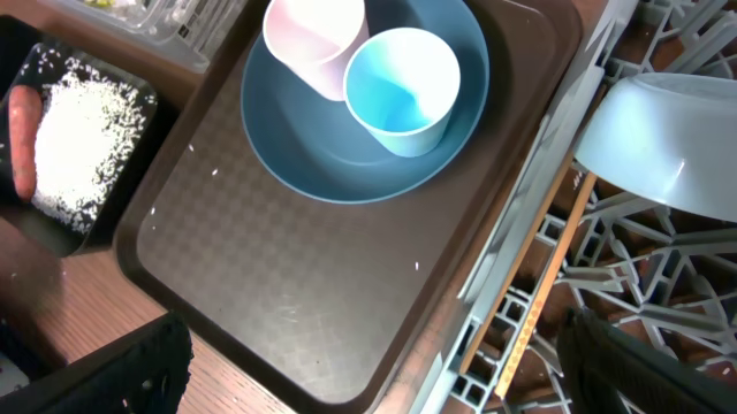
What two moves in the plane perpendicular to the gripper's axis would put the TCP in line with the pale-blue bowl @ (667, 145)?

Right 14.8 centimeters and up 2.3 centimeters

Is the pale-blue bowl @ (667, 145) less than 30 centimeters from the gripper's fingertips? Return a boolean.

True

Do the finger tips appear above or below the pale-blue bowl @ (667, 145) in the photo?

Below

